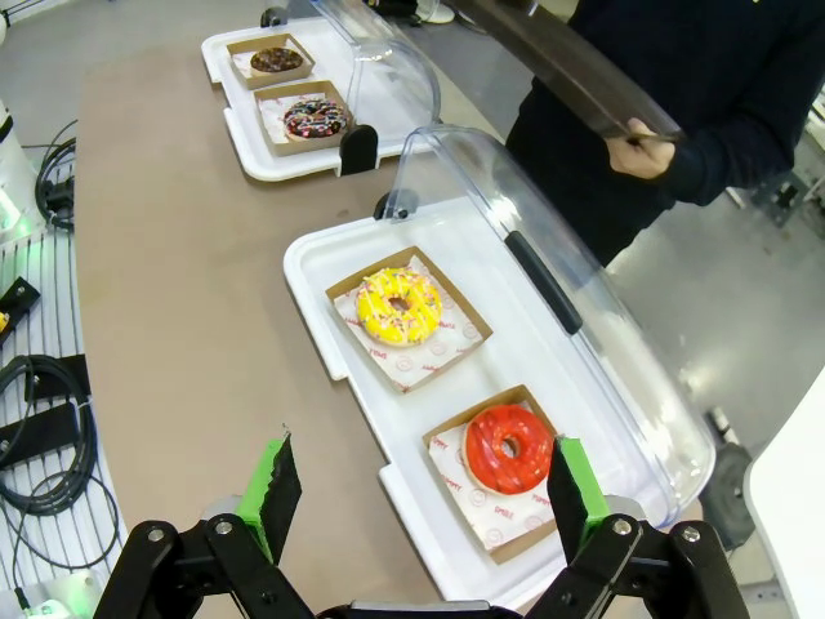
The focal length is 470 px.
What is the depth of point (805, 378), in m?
1.861
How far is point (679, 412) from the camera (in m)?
0.334
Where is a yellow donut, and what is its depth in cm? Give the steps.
Pixel: (396, 302)
Opposite edges: (357, 309), (441, 304)
Span in pixels = sqrt((441 - 357)^2 + (309 - 304)^2) = 84 px
Physical span: about 9.4 cm
Distance from the camera = focal length * physical span / span in pixels = 470 * 9.4 / 84 = 52.6 cm
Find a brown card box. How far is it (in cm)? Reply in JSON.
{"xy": [520, 393], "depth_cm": 48.1}
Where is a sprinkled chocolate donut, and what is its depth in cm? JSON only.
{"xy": [276, 58], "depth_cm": 70.0}
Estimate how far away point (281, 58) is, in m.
0.703
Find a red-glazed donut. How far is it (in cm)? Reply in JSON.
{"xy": [508, 424], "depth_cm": 45.3}
